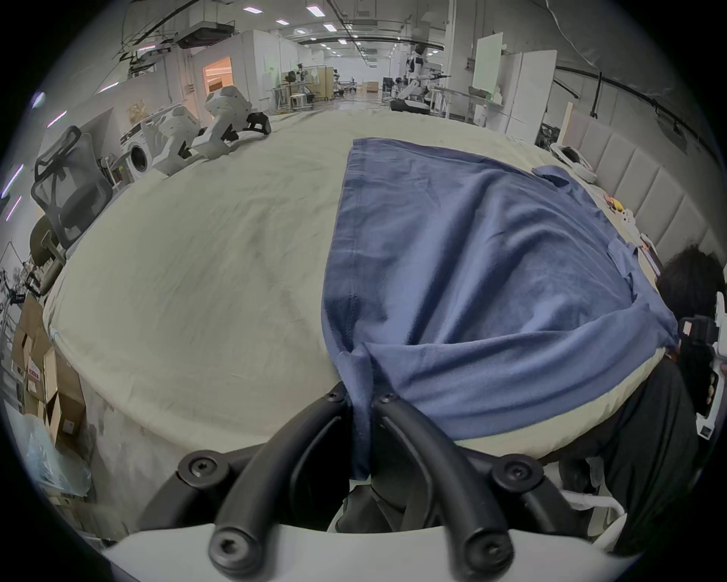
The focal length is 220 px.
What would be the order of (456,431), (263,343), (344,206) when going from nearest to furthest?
(456,431) < (263,343) < (344,206)

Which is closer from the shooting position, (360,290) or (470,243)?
(360,290)

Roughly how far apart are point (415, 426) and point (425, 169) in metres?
0.296

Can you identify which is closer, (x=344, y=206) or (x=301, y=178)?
(x=344, y=206)

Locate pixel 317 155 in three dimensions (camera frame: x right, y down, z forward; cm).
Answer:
(-7.4, -22.1, 29.7)

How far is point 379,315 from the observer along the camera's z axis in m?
0.126

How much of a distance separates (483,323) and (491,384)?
44 mm

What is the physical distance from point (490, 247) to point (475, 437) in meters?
0.141

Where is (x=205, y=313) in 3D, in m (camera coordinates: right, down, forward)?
(-0.112, 0.015, 0.126)

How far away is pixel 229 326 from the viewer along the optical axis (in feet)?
0.396

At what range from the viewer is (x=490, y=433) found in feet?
0.280

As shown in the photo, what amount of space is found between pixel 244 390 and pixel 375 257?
0.394 feet

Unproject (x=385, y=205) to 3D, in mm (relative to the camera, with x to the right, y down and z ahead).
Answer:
(21, -84, 198)

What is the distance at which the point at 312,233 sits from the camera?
172 mm

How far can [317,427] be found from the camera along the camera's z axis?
0.217 feet

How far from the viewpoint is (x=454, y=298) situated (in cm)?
13.3

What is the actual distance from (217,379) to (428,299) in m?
0.136

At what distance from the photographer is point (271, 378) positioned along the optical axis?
10.4 centimetres

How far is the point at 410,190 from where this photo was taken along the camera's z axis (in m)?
0.218

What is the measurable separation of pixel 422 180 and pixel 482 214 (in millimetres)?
88

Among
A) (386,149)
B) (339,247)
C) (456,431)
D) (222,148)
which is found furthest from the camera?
(222,148)

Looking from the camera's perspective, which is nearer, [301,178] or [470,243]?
[470,243]

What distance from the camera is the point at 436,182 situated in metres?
0.234
